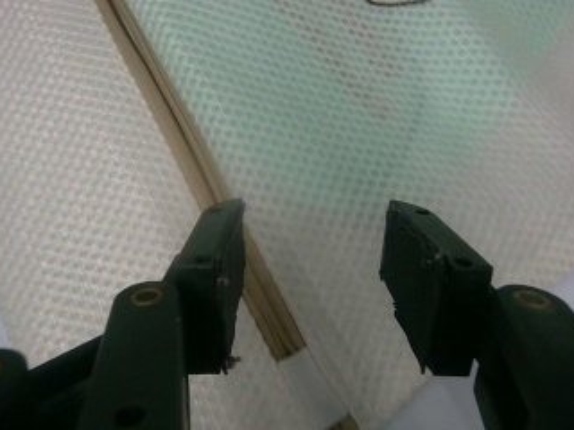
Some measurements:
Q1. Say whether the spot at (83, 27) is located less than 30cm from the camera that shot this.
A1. Yes

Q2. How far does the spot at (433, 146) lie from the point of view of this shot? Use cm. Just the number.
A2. 16.0

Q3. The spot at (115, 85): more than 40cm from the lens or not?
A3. No

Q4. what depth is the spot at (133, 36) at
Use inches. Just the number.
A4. 6.5

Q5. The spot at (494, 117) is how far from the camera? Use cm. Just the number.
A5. 16.4

